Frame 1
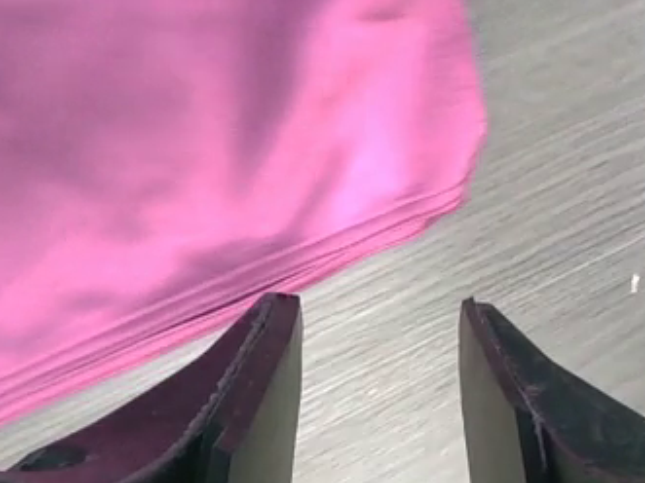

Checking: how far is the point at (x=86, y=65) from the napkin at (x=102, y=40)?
0.3 inches
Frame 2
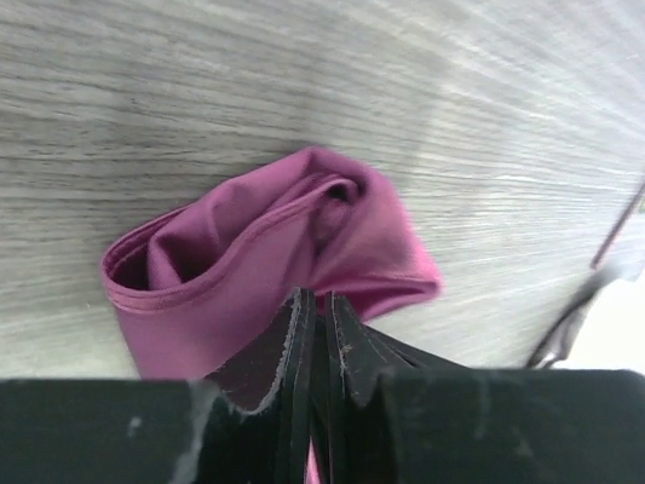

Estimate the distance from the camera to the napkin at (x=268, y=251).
5.8 inches
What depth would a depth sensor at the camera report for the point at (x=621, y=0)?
10.0 inches
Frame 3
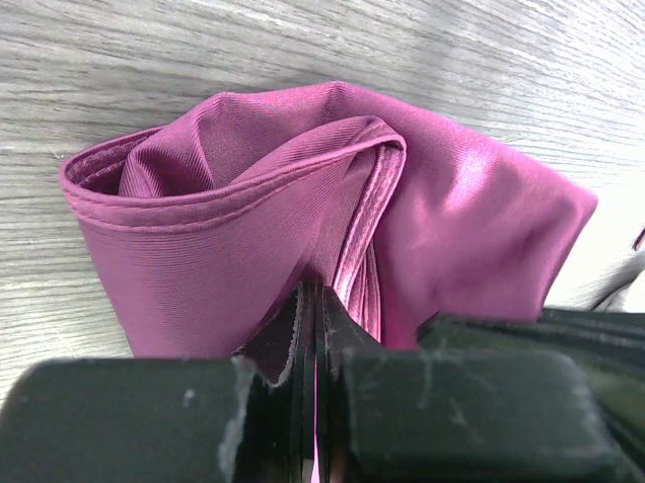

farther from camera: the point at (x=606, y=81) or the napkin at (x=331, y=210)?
the point at (x=606, y=81)
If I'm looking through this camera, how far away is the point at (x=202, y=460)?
1.1 inches
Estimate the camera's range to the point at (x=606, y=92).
8.5 inches
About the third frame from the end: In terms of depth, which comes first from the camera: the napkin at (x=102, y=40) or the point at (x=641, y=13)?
the napkin at (x=102, y=40)
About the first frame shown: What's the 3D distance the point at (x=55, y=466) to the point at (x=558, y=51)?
7.9 inches
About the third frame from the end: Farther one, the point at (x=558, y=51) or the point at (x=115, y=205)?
the point at (x=558, y=51)
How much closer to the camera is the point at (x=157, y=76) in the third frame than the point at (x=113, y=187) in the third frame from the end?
4.0 inches
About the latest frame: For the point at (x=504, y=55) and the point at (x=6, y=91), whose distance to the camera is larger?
the point at (x=504, y=55)
